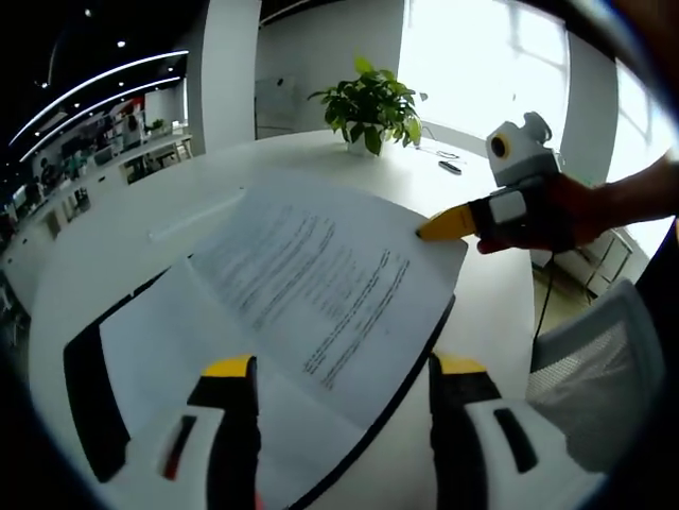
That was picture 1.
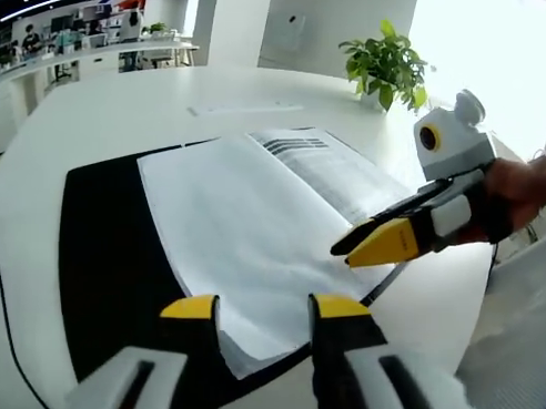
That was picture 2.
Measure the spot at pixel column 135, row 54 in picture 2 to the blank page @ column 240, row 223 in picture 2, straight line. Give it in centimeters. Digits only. 450.1
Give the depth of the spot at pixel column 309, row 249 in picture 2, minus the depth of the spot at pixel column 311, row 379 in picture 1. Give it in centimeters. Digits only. 6.2
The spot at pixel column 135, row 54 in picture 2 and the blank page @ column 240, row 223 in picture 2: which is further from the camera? spot at pixel column 135, row 54 in picture 2
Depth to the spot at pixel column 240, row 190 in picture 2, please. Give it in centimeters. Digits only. 27.2
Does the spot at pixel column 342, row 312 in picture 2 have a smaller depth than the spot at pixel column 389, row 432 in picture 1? yes
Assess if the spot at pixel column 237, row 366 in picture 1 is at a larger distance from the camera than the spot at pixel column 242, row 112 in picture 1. no
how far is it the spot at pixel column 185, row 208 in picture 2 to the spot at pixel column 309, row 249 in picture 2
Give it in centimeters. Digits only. 13.3
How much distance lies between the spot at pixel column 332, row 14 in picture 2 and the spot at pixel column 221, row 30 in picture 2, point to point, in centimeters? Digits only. 142.6
